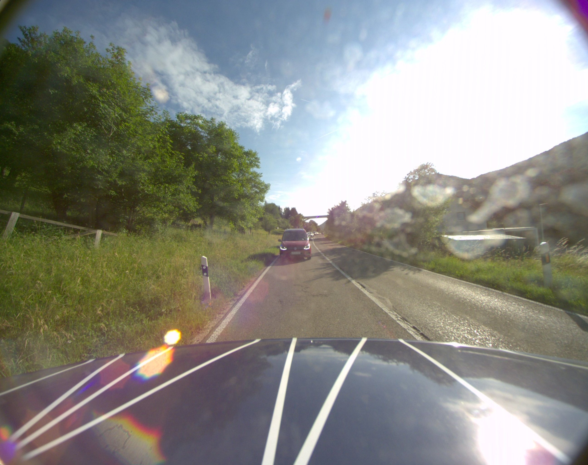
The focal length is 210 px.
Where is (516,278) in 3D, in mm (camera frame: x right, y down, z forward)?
(5707, 1132, 5328)

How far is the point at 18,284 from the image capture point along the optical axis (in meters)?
3.72

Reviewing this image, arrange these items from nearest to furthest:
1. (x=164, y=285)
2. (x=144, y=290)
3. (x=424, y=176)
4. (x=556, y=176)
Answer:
(x=144, y=290) → (x=164, y=285) → (x=424, y=176) → (x=556, y=176)

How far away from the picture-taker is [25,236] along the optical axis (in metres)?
5.90

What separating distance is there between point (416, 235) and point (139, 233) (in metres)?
16.2

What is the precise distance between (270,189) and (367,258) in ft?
45.5

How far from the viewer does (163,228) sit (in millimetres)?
11192

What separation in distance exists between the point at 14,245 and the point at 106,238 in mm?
1824

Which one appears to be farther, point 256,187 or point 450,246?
point 256,187

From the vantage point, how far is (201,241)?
1207 centimetres

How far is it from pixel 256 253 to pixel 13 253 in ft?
32.5

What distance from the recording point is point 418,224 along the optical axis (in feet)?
47.0

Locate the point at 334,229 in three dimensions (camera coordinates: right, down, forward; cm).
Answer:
(831, -108, 4318)

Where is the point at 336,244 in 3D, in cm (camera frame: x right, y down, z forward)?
(514, 117, 2548)

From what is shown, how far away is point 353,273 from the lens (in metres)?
8.11

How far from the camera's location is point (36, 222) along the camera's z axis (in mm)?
6328

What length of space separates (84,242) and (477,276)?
473 inches

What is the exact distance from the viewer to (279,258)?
13358 millimetres

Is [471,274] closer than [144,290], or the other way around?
[144,290]

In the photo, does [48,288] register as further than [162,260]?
No

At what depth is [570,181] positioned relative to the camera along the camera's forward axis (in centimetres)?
2595

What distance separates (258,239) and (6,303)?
22.0m

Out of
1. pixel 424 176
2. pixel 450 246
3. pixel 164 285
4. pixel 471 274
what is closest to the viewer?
pixel 164 285
